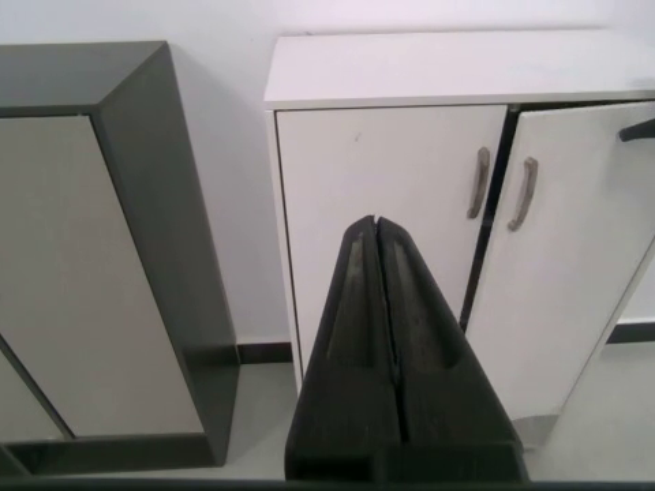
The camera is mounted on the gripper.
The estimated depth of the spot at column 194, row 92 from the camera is 29 inches.
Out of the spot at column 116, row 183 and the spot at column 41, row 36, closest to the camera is the spot at column 116, row 183.
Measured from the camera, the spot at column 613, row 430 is 40 inches away.
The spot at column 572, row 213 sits 22 inches from the camera.
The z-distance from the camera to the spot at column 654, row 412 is 41 inches.
